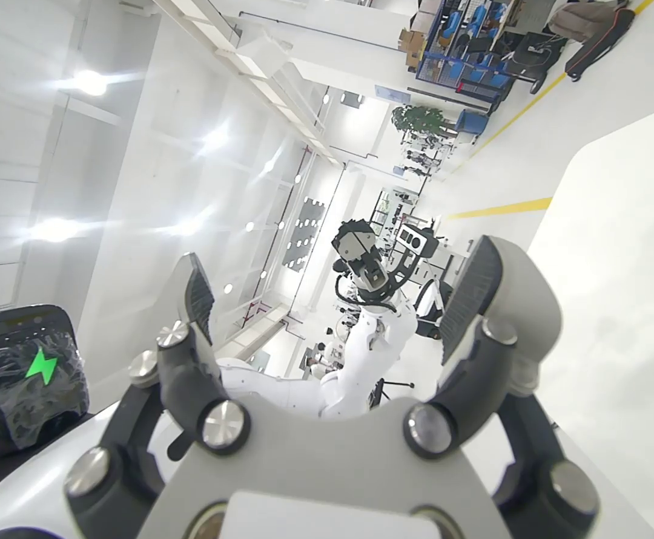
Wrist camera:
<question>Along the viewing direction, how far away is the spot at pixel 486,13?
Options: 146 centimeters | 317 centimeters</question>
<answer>317 centimeters</answer>
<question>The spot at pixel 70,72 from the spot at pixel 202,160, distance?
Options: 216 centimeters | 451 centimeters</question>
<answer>216 centimeters</answer>
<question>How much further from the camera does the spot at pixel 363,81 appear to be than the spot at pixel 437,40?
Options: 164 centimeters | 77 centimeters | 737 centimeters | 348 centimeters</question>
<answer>77 centimeters</answer>
